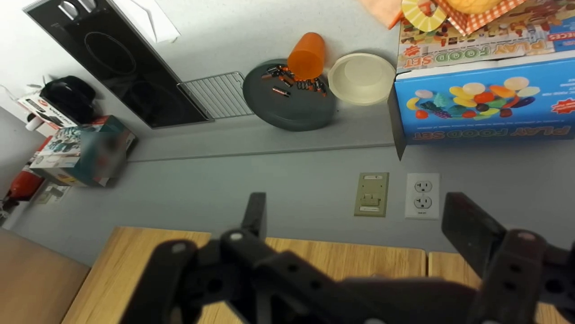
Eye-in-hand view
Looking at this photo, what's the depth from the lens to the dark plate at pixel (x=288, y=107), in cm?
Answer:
Looks like 93.2 cm.
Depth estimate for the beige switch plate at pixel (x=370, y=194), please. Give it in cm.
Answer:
The camera is 76.7 cm from the beige switch plate at pixel (x=370, y=194).
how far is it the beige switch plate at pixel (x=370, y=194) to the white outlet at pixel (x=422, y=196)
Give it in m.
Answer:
Roughly 0.112 m.
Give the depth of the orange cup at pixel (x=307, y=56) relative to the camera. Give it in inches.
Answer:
Roughly 27.0 in.
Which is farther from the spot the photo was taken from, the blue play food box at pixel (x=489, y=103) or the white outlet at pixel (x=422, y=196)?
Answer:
The white outlet is deeper.
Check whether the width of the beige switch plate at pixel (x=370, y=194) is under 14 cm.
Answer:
yes
